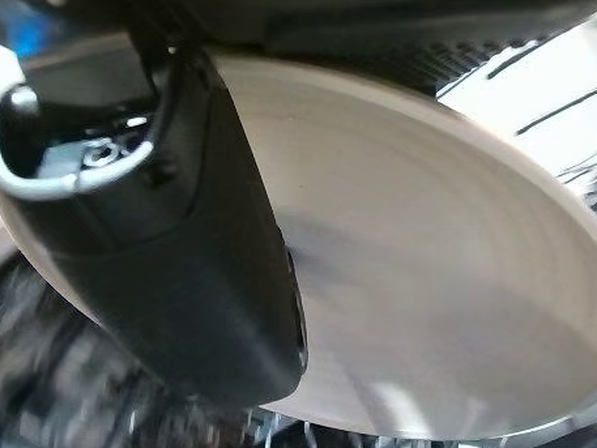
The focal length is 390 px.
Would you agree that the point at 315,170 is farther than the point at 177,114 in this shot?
Yes

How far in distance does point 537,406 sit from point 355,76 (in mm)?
155

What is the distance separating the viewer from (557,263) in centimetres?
11.4

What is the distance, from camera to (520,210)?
0.334ft

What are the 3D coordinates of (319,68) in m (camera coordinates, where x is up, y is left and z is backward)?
(0.026, -0.004, -0.067)

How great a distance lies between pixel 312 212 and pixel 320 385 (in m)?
0.10

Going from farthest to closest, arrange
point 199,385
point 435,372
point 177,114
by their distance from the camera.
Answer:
point 435,372
point 199,385
point 177,114

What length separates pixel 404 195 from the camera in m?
0.12

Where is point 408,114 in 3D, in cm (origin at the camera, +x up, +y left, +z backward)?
(2.0, -2.0, -7.3)

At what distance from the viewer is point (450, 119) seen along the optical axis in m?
0.07

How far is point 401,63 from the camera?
62mm

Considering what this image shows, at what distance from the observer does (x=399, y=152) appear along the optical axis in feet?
0.34

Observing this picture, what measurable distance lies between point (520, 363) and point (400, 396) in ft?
0.18

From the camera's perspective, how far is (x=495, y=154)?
0.272 ft

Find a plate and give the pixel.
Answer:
(453, 306)

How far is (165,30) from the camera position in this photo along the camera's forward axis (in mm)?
50

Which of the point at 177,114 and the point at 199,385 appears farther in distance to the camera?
the point at 199,385

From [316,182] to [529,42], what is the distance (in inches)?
2.80
